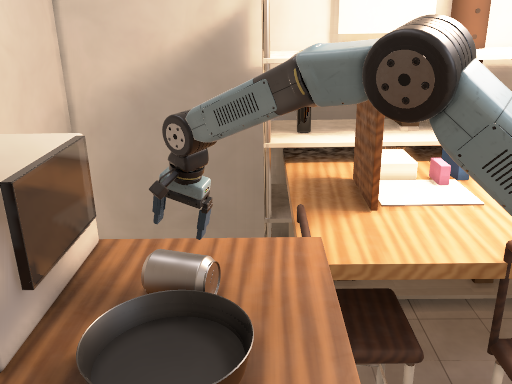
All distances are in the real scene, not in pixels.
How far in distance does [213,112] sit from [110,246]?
0.496m

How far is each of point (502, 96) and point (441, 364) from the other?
1770mm

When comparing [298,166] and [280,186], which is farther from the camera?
[280,186]

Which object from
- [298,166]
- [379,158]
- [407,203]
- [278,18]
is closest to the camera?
[379,158]

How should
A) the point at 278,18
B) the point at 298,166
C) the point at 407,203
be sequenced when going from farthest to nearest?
the point at 278,18, the point at 298,166, the point at 407,203

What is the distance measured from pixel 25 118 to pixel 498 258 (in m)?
2.056

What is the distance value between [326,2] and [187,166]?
1953 mm

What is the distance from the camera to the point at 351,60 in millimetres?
609

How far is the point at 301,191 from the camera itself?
6.024 ft

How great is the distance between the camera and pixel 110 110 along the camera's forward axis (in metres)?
2.731

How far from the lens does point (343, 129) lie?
238.8cm

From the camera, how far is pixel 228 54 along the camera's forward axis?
2617 millimetres

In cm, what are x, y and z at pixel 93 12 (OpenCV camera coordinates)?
(-87.3, -96.4, 255.3)

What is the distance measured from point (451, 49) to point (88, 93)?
249.4 centimetres

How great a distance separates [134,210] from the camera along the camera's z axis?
293.9cm

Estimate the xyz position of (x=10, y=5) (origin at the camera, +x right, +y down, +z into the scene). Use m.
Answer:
(-1.095, -0.832, 2.120)

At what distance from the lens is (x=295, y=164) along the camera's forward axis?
7.156ft

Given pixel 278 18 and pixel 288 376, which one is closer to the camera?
pixel 288 376

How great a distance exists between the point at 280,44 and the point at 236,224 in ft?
3.618

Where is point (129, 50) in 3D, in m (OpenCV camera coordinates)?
(-0.697, -0.779, 2.617)

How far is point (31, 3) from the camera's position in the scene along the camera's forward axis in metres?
2.312

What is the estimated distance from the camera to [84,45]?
8.566 feet

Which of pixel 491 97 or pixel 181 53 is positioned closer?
pixel 491 97
